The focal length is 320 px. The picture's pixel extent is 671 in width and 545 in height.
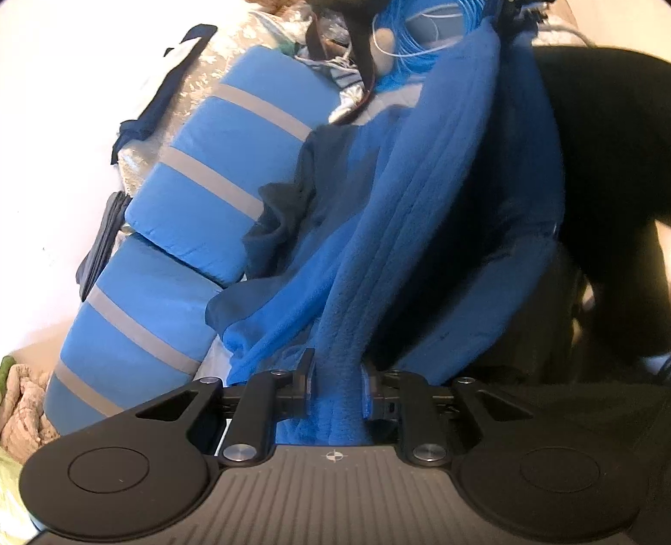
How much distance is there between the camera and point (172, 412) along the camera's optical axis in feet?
0.251

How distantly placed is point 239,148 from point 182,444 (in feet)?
2.379

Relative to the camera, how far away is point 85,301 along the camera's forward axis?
1.985 feet

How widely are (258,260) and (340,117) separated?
394 millimetres

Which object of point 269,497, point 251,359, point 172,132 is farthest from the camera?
point 172,132

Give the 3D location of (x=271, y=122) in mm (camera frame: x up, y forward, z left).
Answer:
(354, 692, 150)

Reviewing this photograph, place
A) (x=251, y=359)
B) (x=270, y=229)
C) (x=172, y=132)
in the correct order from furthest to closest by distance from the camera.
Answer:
(x=172, y=132) → (x=270, y=229) → (x=251, y=359)

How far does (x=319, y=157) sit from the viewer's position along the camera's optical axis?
0.598m

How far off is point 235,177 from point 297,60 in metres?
0.363

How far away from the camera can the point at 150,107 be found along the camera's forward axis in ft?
2.108

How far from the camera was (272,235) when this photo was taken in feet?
1.872

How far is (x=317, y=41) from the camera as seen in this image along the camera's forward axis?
655 mm

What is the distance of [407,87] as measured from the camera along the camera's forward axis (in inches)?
23.77

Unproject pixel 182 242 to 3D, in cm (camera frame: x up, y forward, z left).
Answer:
(7.0, 66.9, 34.5)

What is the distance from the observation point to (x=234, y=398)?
0.087 metres

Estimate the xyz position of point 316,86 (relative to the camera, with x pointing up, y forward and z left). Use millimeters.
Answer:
(469, 716, 48)

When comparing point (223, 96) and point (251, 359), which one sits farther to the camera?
point (223, 96)

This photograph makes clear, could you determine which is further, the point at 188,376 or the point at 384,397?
the point at 188,376

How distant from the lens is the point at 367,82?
684 millimetres

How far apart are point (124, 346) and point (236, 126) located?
56.9cm

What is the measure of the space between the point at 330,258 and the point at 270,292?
0.125 meters

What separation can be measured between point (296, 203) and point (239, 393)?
53.1cm

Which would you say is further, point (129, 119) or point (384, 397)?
point (129, 119)
